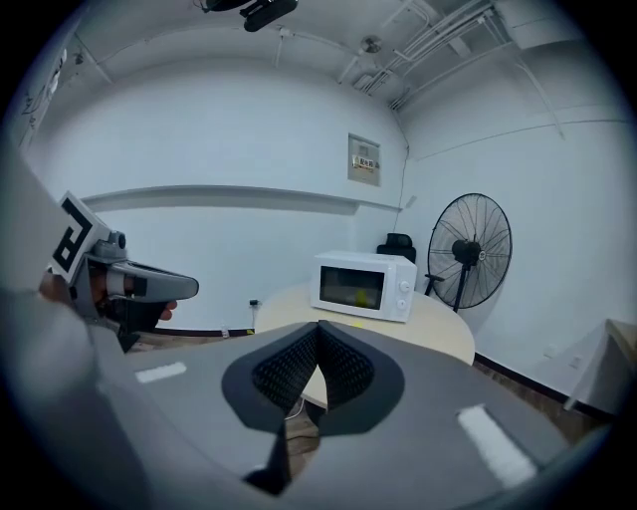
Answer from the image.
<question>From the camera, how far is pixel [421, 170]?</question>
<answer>59.1 inches.</answer>
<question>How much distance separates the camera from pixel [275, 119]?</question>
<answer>43.8 inches.</answer>
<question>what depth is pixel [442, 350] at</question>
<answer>14.3 inches.</answer>
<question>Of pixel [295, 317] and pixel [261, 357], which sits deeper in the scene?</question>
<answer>Pixel [295, 317].</answer>
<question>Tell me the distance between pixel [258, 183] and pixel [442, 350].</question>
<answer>59.3 inches.</answer>
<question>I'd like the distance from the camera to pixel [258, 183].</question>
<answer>45.5 inches.</answer>
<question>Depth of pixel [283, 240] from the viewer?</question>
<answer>56.0 inches.</answer>
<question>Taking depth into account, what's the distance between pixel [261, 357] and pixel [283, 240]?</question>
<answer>55.3 inches.</answer>
